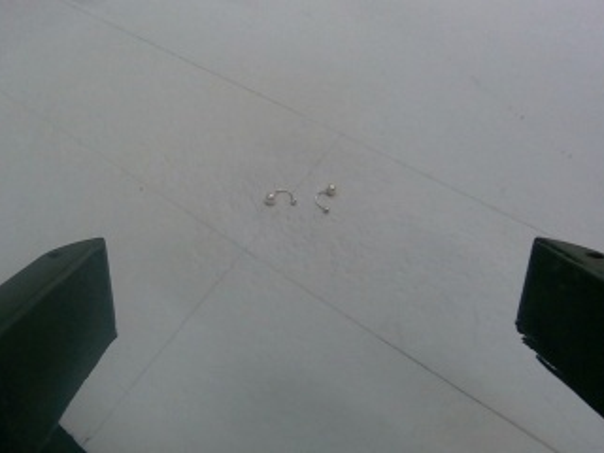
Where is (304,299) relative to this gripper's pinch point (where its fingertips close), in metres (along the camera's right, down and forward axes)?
(-0.001, 0.028, 0.082)

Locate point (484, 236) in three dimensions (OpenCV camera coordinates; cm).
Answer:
(9.1, 0.5, 21.1)

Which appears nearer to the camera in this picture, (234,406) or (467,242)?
(234,406)

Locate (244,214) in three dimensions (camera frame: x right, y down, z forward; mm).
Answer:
(-31, -7, 218)

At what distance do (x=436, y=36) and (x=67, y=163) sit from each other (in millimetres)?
257

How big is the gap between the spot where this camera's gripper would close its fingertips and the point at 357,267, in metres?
0.094

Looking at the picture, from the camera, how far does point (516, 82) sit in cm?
26.7

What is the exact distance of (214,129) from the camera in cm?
24.8

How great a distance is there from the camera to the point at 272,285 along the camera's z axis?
7.80 inches

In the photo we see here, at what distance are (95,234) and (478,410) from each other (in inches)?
7.85

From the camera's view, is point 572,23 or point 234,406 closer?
point 234,406

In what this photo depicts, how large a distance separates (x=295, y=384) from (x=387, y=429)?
41mm

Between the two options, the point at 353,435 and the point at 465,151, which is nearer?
the point at 353,435

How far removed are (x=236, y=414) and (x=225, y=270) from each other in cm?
6.6

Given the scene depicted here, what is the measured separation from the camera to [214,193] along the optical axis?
0.224 meters

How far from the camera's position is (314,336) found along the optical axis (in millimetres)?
186

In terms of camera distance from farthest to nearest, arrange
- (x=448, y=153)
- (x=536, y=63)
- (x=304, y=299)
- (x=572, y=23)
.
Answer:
(x=572, y=23) > (x=536, y=63) > (x=448, y=153) > (x=304, y=299)

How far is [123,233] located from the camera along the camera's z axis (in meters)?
0.213

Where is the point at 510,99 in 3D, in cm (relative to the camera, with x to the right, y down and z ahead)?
(12.8, -7.9, 26.0)

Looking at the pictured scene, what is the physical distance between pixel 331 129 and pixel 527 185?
112 millimetres

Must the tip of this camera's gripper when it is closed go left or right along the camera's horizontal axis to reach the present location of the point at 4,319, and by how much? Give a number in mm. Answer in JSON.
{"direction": "left", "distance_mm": 45}

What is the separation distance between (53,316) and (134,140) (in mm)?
199

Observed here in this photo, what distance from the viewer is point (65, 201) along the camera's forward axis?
0.730 feet

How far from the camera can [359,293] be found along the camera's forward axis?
196 mm

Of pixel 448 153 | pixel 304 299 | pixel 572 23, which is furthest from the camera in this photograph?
pixel 572 23

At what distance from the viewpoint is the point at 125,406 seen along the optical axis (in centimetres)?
17.1

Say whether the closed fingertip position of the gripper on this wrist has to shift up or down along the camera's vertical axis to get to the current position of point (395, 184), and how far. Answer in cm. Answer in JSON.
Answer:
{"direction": "up", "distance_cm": 3.0}
